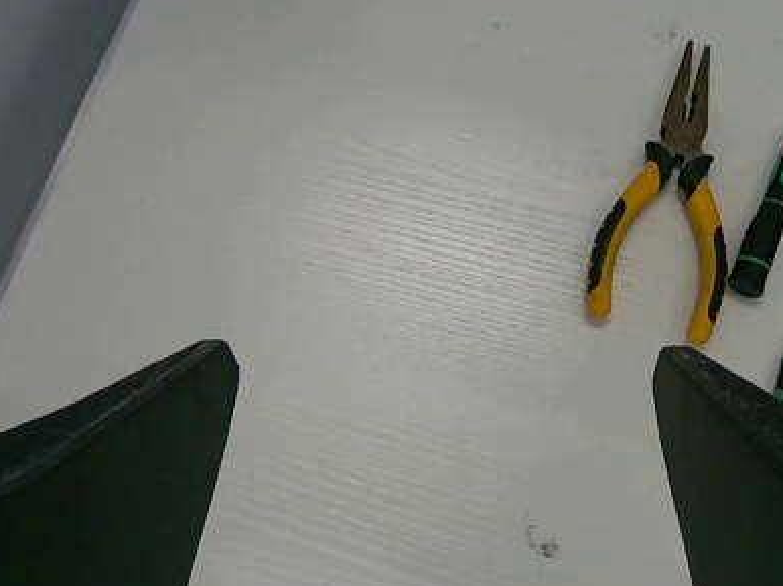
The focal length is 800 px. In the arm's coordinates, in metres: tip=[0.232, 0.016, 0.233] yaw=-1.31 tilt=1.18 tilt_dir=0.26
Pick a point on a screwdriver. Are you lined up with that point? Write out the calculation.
Screwdriver: at (761, 238)
Going straight down, the gripper lands at: (451, 453)
Gap right in the picture ~ 0.149 m
Gap up in the picture ~ 0.102 m
Picture right, in the arm's axes = (cos(yaw), sin(yaw)) = (cos(-1.31), sin(-1.31)) = (0.258, -0.966)
Picture up, in the arm's axes = (-sin(yaw), cos(yaw)) = (0.966, 0.258)
Move = gap right * picture right + gap up * picture up = 0.149 * (0.258, -0.966) + 0.102 * (0.966, 0.258) = (0.137, -0.118) m
Goal = tip + move = (0.232, 0.016) + (0.137, -0.118) = (0.369, -0.102) m
Distance to move = sqrt(0.137**2 + (-0.118)**2) = 0.181 m
Lined up (within 0.02 m)? 0.181 >= 0.02, so no
